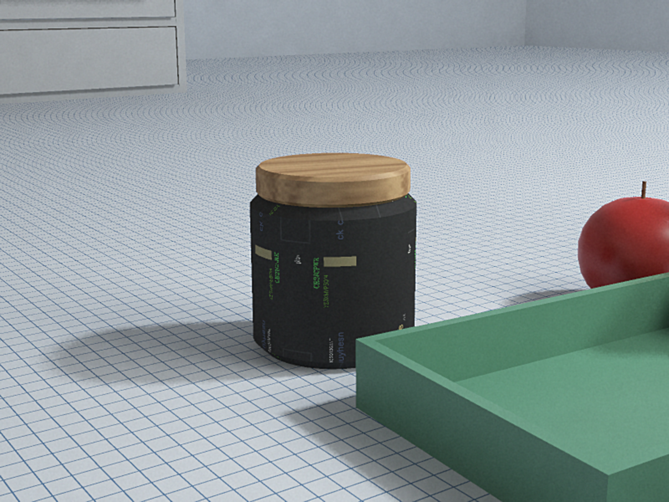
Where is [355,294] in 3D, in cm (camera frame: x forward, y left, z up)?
(47.1, -1.0, -2.1)

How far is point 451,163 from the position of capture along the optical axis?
109.1 centimetres

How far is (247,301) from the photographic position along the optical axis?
0.595 m

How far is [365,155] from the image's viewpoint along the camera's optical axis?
1.720 ft

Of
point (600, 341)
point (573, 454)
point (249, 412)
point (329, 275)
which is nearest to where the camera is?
point (573, 454)

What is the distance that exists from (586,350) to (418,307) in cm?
11.5

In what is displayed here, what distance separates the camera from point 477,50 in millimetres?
3485

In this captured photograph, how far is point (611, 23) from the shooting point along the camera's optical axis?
3.493 metres

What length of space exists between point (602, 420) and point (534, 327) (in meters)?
0.074

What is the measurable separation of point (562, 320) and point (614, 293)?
3.7 cm

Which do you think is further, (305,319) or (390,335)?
(305,319)

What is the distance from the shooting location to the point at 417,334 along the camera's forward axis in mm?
442

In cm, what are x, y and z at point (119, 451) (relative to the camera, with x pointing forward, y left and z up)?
(39.8, 8.9, -8.3)

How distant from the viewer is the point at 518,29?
3.825 metres

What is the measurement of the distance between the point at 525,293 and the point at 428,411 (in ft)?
0.779

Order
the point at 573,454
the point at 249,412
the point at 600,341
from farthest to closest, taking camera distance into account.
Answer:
the point at 600,341, the point at 249,412, the point at 573,454

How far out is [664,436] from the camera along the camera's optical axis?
1.319 feet

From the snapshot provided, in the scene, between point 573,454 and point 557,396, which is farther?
point 557,396

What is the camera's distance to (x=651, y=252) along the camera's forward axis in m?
0.540

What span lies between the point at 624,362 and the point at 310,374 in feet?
0.515

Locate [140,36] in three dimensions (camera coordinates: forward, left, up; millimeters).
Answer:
(1864, 375, 414)

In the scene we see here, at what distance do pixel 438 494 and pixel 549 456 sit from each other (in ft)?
0.169
